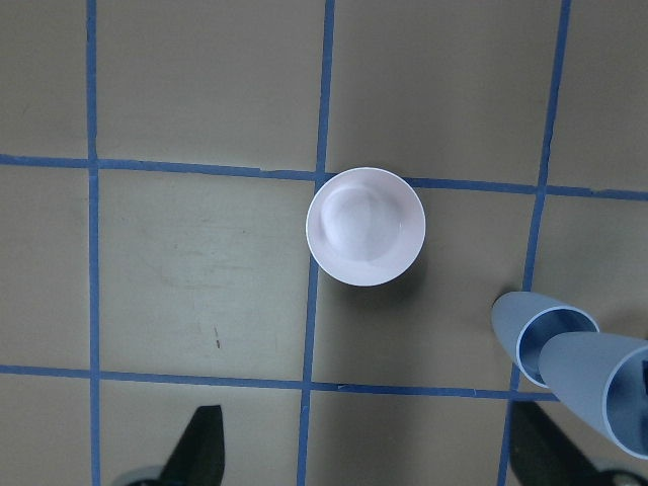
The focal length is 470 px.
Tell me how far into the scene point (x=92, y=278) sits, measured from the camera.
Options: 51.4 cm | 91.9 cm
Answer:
51.4 cm
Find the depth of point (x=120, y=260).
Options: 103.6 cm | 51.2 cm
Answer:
51.2 cm
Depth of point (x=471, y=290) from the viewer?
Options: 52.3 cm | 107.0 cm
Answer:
52.3 cm
